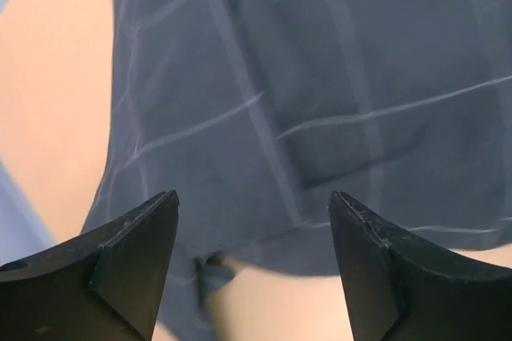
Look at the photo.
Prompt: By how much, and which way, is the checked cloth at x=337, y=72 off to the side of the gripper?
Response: Just about 6.4 cm to the right.

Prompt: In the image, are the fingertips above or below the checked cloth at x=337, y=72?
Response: In the image, the fingertips are below the checked cloth at x=337, y=72.

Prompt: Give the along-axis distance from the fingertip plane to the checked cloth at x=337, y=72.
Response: That'd be 15.0 cm.

